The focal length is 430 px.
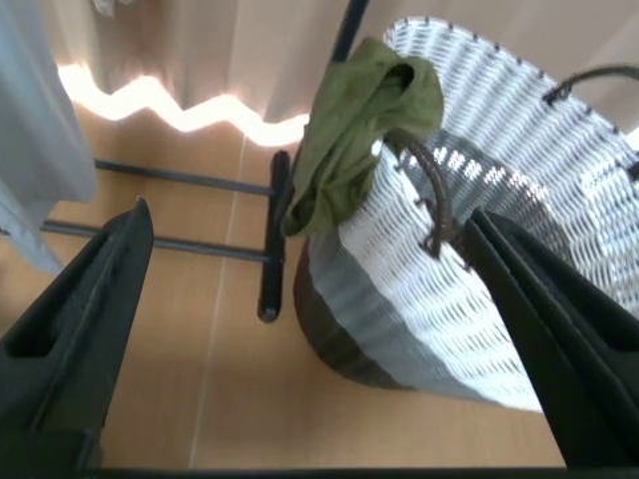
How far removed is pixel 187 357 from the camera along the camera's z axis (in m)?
0.675

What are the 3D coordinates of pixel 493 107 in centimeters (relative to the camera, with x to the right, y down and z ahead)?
(23.8, -18.3, 62.1)

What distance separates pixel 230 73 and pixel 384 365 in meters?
0.668

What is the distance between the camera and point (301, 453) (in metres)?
0.672

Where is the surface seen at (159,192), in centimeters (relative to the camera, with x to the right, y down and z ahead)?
(-29.6, -8.7, 77.2)

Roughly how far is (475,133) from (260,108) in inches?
19.10

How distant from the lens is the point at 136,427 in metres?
0.612

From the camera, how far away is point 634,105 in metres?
0.896

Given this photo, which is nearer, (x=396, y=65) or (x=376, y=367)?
(x=396, y=65)

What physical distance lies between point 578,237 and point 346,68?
39.2 centimetres

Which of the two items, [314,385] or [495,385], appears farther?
[314,385]

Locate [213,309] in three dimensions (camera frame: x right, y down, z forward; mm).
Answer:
(-180, 118, 716)

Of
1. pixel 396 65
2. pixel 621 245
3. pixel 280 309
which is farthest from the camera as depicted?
pixel 280 309

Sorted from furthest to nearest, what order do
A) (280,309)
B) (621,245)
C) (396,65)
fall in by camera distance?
(280,309)
(621,245)
(396,65)

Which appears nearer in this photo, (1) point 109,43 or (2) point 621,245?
(2) point 621,245

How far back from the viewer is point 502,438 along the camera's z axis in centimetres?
78.3

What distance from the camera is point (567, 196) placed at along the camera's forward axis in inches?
23.38

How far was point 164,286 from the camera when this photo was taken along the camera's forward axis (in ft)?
2.313

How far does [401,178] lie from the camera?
0.400 metres

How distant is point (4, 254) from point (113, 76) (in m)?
0.427

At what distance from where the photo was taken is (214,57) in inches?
34.00

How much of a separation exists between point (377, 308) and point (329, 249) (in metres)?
0.095

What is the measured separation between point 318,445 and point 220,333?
0.776 feet
